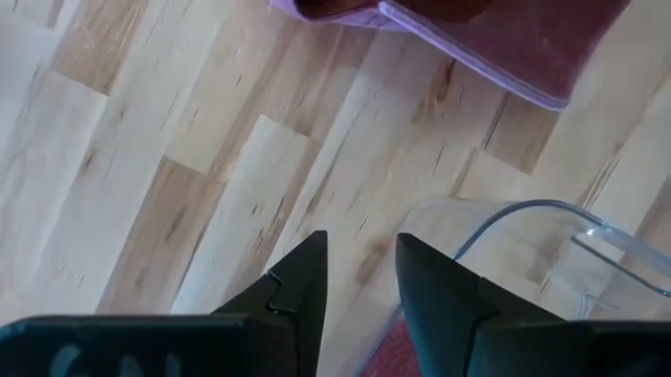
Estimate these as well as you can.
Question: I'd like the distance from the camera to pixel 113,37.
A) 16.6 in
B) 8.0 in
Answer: B) 8.0 in

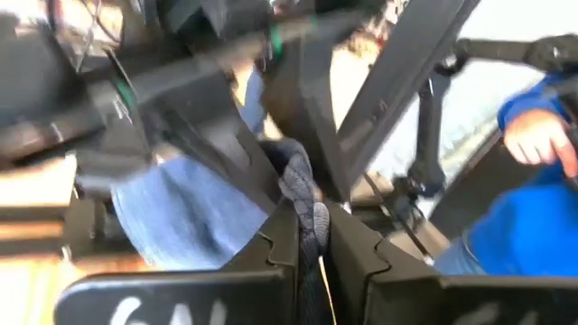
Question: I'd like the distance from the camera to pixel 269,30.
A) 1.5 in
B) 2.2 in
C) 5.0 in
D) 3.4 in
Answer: C) 5.0 in

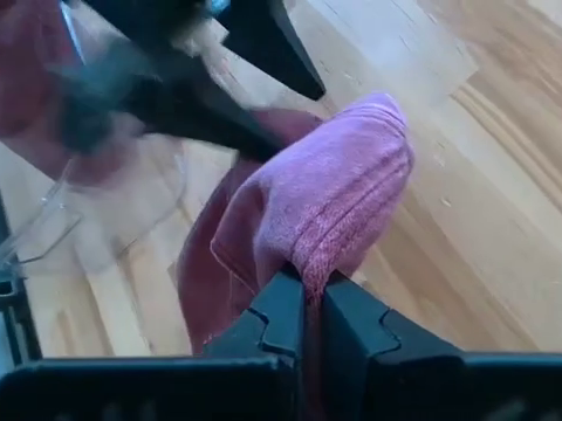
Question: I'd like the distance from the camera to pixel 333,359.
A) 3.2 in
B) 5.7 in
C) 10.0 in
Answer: A) 3.2 in

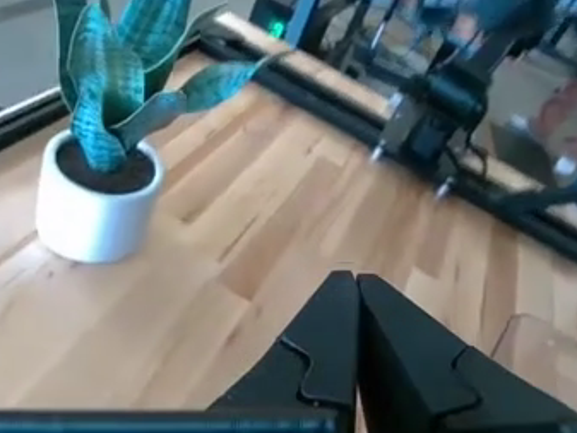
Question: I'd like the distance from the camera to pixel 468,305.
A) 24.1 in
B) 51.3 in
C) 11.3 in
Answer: A) 24.1 in

